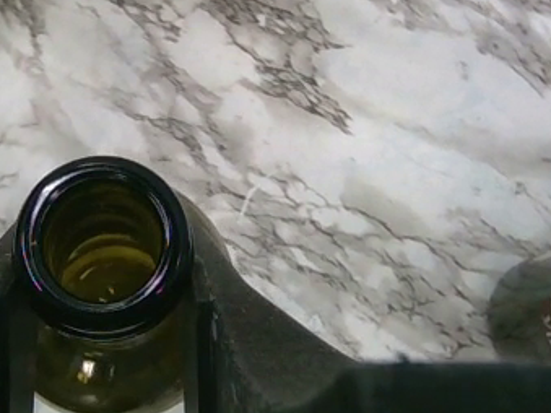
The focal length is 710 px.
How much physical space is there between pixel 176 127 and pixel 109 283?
1.004 ft

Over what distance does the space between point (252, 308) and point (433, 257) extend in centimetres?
34.7

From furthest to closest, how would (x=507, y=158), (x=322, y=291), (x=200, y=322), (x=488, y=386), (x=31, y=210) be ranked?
(x=507, y=158)
(x=322, y=291)
(x=31, y=210)
(x=200, y=322)
(x=488, y=386)

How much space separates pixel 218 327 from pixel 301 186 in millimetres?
345

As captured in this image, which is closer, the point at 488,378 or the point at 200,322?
the point at 488,378

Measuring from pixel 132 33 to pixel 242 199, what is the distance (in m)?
0.130

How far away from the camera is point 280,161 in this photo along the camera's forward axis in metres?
0.437

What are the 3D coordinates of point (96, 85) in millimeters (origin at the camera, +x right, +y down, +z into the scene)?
(-114, -77, 435)

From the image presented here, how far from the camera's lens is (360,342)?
420 millimetres

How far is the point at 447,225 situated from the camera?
43.9cm

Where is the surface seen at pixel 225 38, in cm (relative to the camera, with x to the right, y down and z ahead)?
(-3.3, -10.8, 45.0)

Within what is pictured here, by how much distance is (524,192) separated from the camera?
0.449 metres

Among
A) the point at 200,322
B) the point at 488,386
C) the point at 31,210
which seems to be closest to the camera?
the point at 488,386

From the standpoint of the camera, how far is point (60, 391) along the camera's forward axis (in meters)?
0.134

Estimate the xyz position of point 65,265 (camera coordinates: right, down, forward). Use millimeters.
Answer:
(-40, 11, 130)

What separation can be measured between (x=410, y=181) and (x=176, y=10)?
7.14 inches

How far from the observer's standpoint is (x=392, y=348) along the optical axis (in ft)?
1.380

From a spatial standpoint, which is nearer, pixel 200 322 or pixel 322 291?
pixel 200 322

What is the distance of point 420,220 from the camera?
43.8 centimetres

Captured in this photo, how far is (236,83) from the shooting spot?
44.5 cm

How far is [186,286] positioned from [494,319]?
1.096ft

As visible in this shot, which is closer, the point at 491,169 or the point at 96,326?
the point at 96,326

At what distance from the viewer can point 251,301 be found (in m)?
0.103
